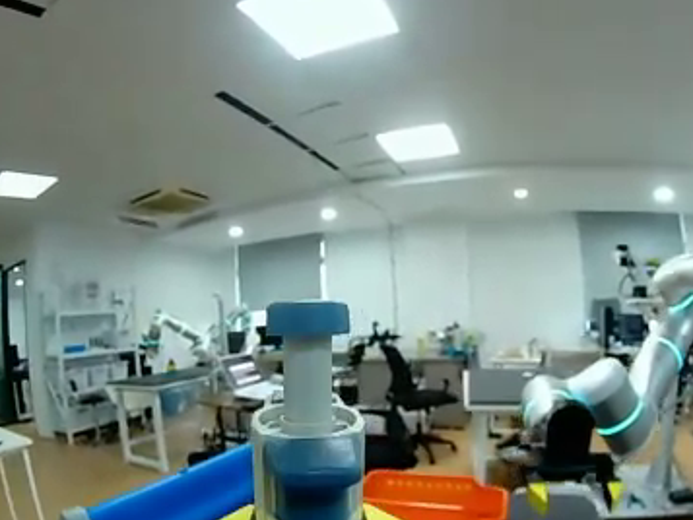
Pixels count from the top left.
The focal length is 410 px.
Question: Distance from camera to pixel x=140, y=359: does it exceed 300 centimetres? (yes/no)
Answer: Yes.

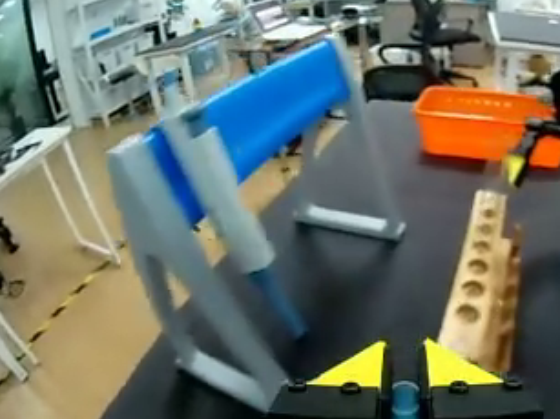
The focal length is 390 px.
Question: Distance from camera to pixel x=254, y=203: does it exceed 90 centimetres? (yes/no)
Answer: Yes.

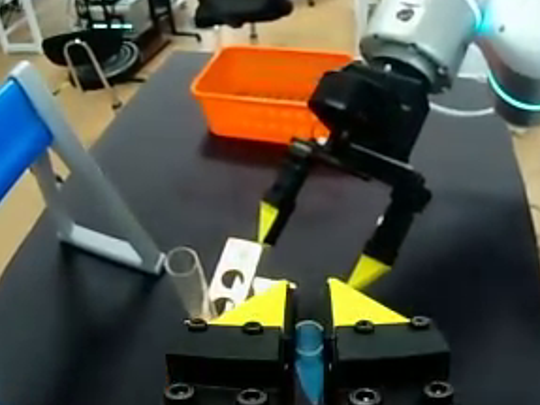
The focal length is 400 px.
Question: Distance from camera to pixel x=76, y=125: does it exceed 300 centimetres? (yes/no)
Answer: No.

